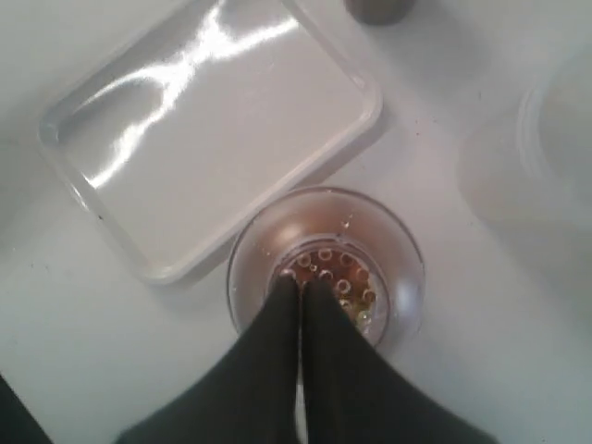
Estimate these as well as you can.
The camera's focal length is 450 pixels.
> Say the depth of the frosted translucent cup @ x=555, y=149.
13.8 in.
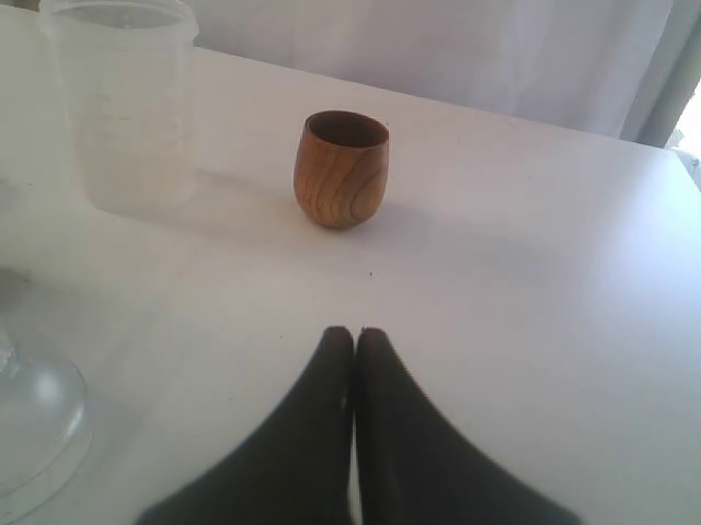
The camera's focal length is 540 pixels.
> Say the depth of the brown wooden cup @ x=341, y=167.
15.6 in.
